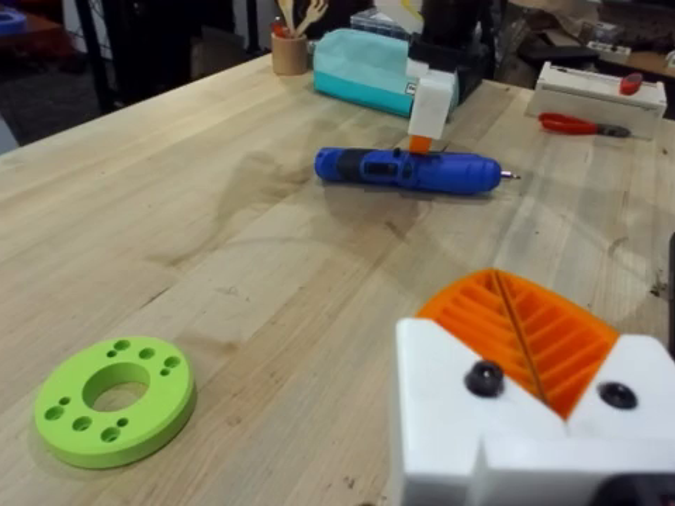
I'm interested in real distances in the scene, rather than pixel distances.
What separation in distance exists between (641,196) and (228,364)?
49.6cm

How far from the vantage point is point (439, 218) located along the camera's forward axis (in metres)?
0.509

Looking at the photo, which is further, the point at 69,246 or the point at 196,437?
the point at 69,246

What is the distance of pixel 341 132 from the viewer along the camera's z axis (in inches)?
26.21

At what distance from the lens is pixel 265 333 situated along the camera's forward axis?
1.249 ft

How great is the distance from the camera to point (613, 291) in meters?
0.432

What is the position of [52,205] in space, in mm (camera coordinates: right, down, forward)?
(-268, -44, 503)

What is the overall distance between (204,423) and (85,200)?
295mm

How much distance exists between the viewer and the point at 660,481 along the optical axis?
6.3cm

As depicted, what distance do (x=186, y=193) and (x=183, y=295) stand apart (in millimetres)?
157

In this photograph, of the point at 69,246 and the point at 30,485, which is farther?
the point at 69,246

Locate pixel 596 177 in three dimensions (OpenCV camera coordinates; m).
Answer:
(0.313, -0.091, 0.599)

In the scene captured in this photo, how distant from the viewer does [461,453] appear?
76 mm

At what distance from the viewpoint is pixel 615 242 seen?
1.608ft

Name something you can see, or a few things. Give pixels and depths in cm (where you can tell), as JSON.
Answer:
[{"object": "teal box", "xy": [363, 70], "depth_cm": 72.5}, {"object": "blue screwdriver", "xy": [404, 167], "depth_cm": 52.4}, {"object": "lime-green ring", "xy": [114, 401]}]

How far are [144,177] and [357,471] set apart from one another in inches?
15.33

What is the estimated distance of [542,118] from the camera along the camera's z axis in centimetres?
72.5

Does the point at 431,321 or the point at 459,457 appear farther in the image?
the point at 431,321
